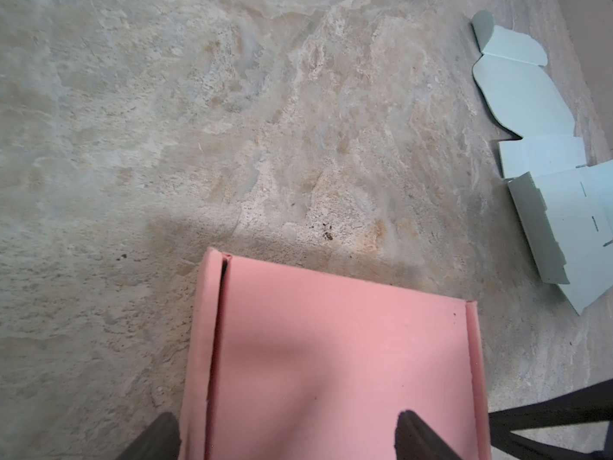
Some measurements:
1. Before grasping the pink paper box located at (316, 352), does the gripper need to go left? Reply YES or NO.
NO
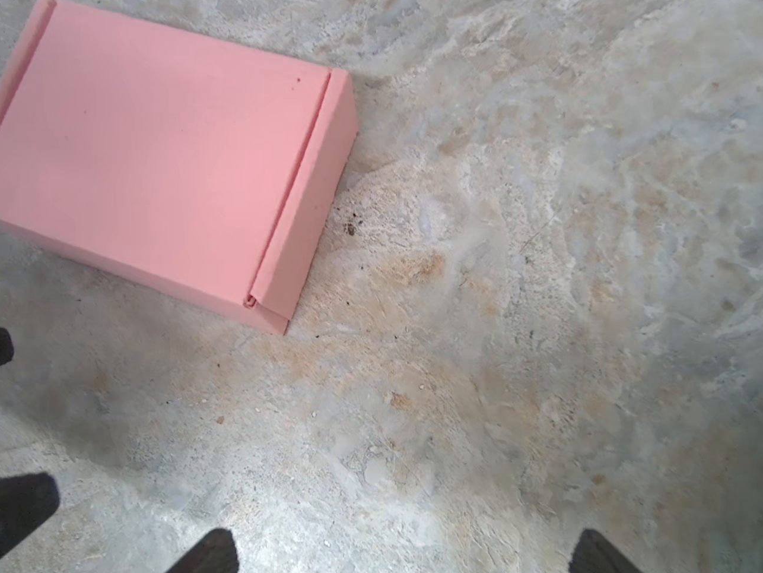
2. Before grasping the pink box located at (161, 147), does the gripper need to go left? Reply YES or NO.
YES
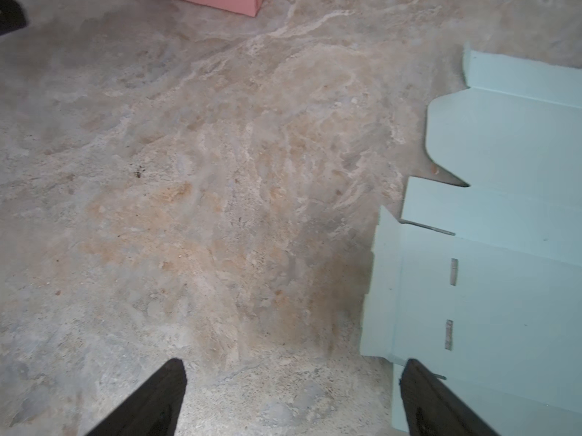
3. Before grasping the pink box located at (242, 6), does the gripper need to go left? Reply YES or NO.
YES
